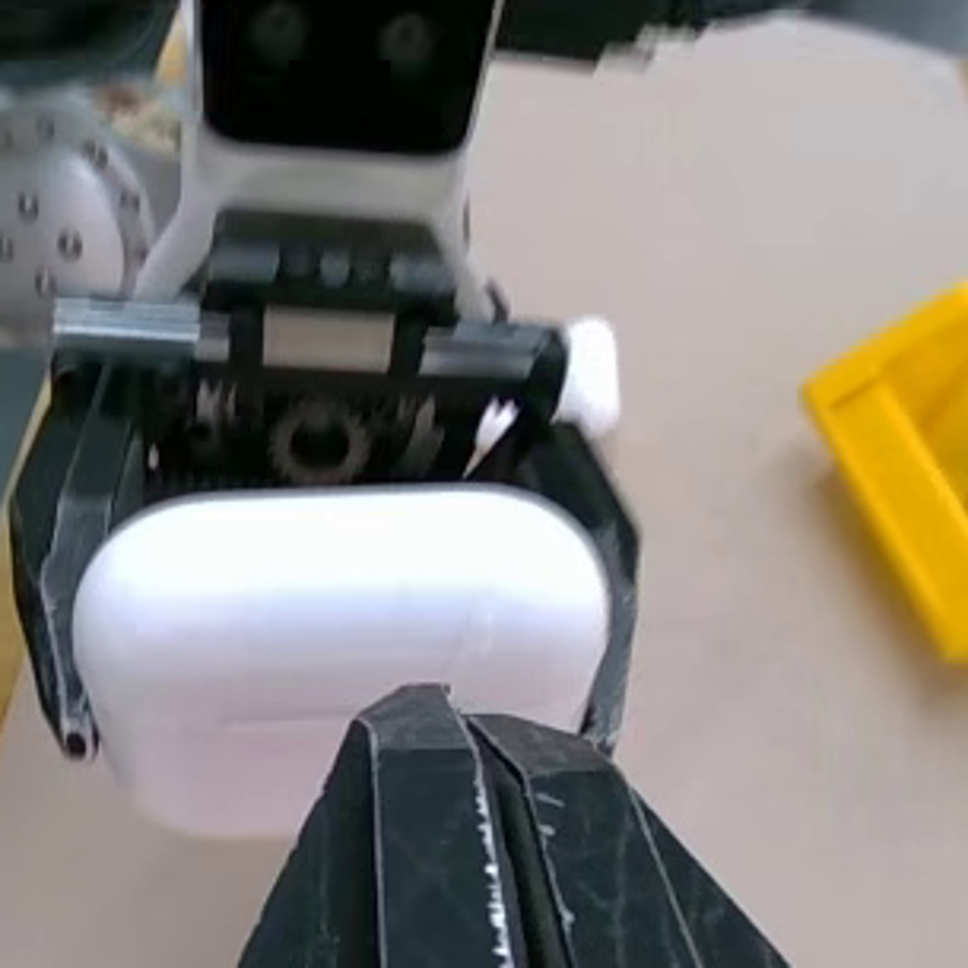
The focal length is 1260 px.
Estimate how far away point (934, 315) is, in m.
0.404
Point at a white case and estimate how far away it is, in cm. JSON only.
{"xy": [239, 620], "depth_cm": 12.7}
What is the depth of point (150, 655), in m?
0.127
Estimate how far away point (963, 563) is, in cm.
37.5
